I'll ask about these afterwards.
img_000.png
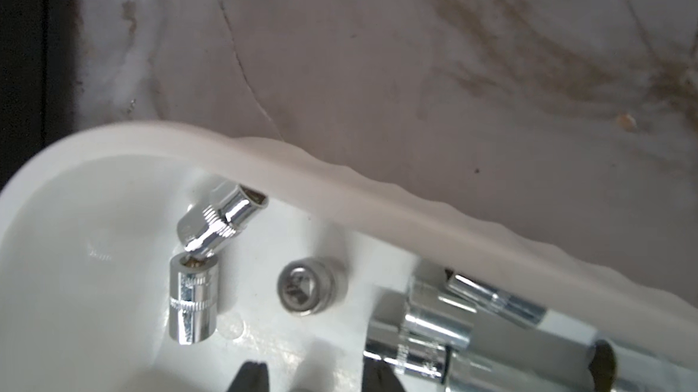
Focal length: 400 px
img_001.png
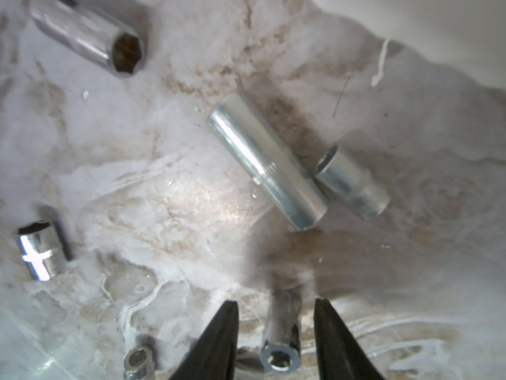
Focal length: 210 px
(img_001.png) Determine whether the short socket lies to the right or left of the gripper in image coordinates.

left

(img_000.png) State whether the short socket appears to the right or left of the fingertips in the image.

left

